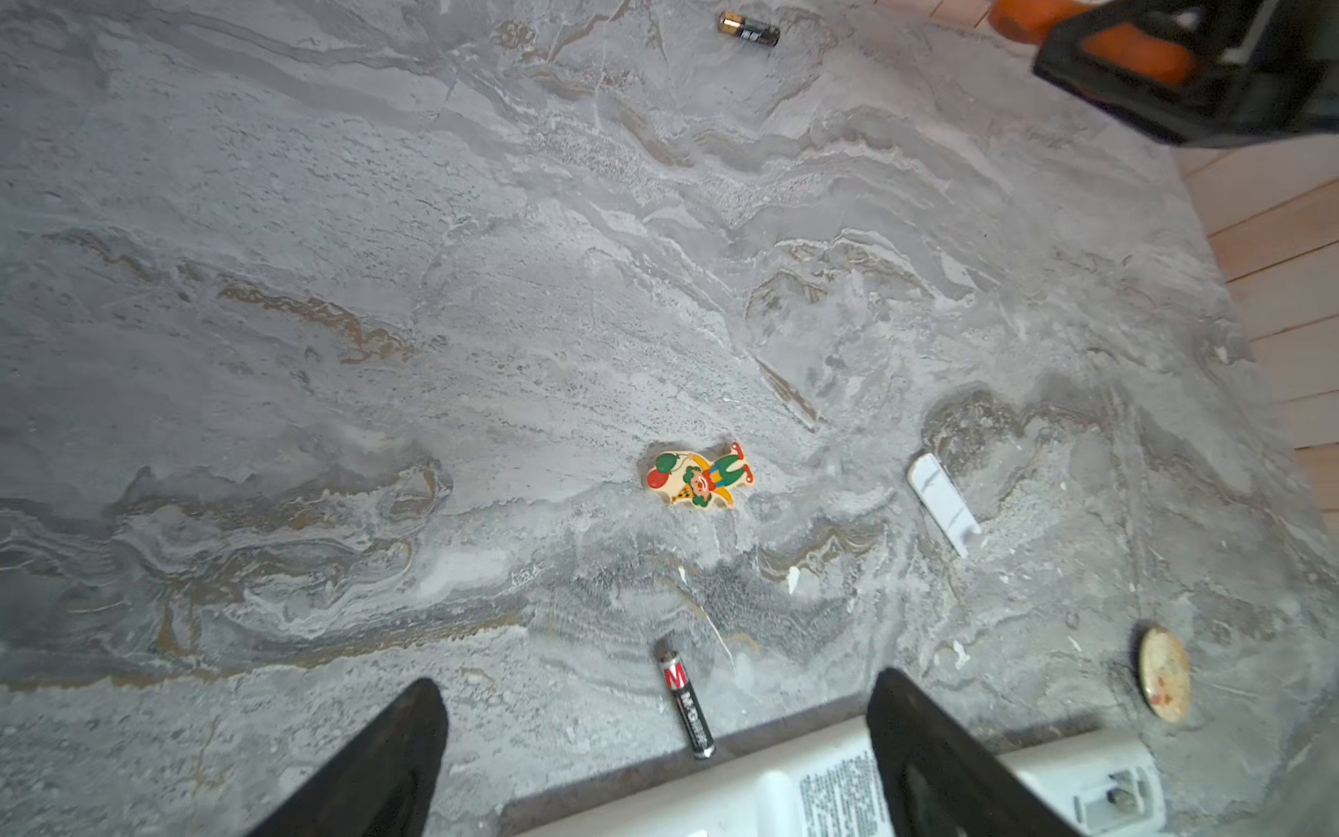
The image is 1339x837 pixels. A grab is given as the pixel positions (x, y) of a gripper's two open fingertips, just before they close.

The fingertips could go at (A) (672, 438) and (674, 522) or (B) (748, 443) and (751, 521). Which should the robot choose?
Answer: A

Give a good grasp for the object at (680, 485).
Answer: [[687, 430], [704, 532]]

